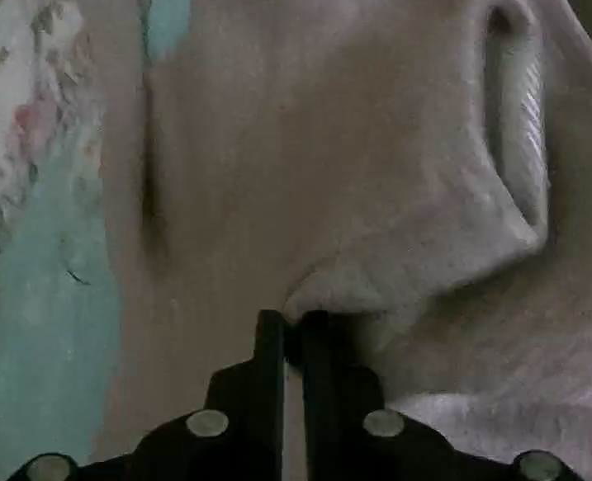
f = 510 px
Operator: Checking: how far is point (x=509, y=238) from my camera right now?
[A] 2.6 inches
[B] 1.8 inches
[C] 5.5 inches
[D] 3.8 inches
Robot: D
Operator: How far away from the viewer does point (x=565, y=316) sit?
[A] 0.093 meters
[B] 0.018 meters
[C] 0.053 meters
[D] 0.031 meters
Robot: A
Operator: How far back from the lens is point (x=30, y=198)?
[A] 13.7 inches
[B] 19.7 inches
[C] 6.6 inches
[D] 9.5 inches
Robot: B
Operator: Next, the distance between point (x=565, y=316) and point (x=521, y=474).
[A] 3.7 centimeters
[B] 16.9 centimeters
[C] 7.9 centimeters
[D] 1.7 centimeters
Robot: A
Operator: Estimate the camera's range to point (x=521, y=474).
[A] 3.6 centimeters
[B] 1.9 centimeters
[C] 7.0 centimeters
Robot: C
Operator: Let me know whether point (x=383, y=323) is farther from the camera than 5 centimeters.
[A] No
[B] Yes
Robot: B
